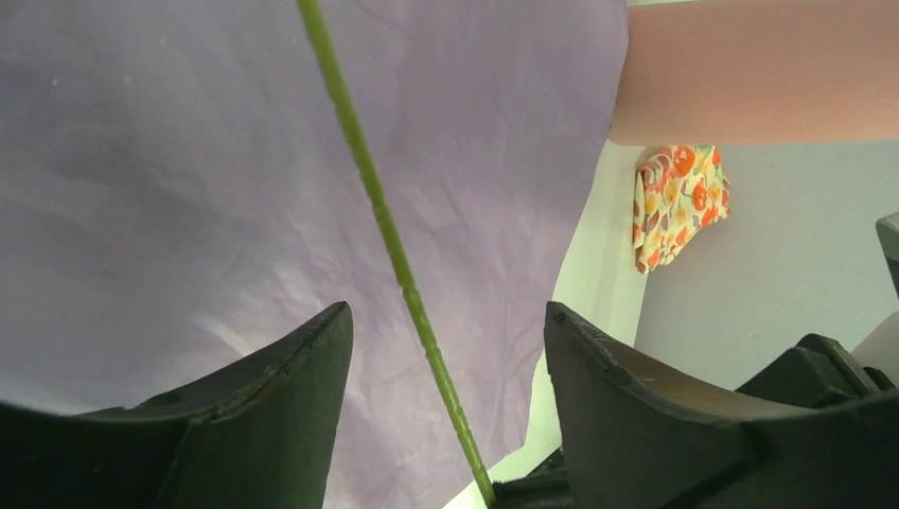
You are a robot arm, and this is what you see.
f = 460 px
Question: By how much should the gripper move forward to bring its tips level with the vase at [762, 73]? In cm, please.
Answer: 23.2 centimetres

